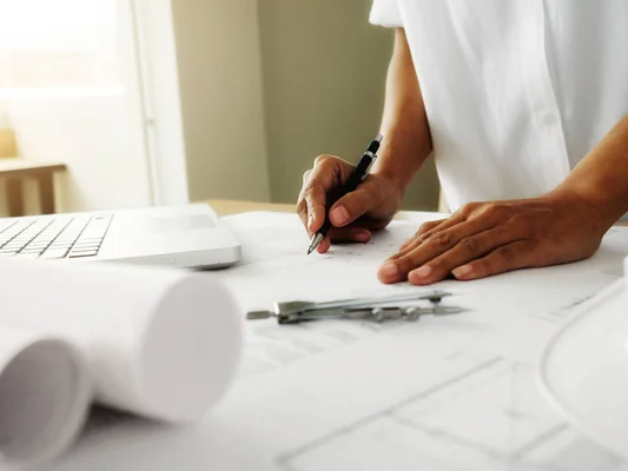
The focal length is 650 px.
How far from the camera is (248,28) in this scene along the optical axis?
1.94 meters

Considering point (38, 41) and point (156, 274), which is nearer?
point (156, 274)

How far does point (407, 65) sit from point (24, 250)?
0.71m

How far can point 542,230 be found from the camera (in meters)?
0.56

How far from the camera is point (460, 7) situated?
939 millimetres

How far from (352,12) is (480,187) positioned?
1.11 meters

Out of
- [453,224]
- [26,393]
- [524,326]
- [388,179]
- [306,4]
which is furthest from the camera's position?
[306,4]

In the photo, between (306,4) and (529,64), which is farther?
(306,4)

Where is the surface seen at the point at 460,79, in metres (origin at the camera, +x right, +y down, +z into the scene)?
(0.22, -0.23, 0.97)

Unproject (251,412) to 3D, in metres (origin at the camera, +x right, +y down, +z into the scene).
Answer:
(-0.03, 0.08, 0.29)

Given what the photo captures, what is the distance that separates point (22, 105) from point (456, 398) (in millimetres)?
2133

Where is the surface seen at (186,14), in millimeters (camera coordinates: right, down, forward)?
(-352, -612, 1811)

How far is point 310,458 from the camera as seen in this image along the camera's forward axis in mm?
245

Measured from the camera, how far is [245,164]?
78.2 inches

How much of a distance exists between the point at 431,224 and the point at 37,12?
177cm

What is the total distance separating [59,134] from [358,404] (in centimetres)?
204

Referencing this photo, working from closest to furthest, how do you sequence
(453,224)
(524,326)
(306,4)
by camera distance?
(524,326), (453,224), (306,4)

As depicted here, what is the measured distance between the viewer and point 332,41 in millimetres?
1961

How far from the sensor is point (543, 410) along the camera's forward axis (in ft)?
0.91

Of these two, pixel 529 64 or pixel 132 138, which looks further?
pixel 132 138

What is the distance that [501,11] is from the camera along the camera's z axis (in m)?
0.90

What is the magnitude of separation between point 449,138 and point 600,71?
9.2 inches

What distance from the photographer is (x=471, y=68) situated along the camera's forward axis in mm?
964
